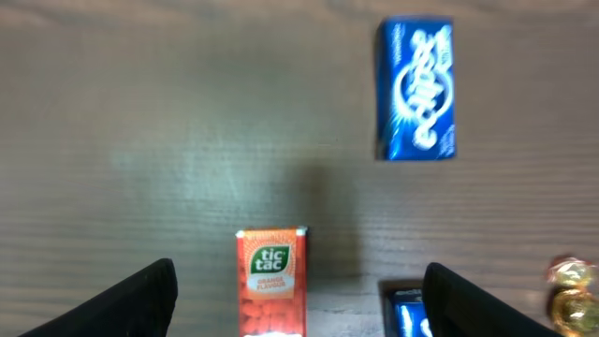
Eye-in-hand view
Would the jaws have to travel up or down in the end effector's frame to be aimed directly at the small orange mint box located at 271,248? The gripper should go down.
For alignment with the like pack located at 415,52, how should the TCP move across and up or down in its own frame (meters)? Go 0.06 m to the right and 0.06 m up.
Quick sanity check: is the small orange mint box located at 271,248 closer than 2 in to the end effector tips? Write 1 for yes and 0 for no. 0
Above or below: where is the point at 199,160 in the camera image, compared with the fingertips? The point at 199,160 appears above the fingertips in the camera image.
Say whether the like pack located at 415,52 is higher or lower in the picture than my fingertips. In the picture, the like pack located at 415,52 appears higher than the fingertips.
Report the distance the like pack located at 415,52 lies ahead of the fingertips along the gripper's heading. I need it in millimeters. 110 mm ahead.
